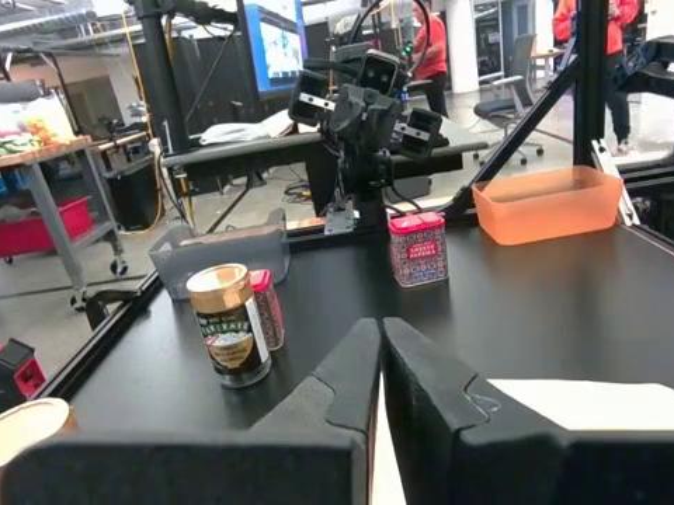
how far away is pixel (653, 420) from the camera in this shot
Answer: 29.9 centimeters
Looking at this photo, what's the depth of pixel (628, 204)?
Answer: 65.8 centimeters
Which lies at a shorter distance from the camera: pixel (288, 21) or pixel (562, 375)?
Answer: Pixel (562, 375)
Would you say pixel (625, 383) lies more than 62 centimeters from where the camera is?
Answer: No
Looking at this photo, is pixel (565, 414) or pixel (323, 267) farther from where the picture was taken?
Answer: Pixel (323, 267)
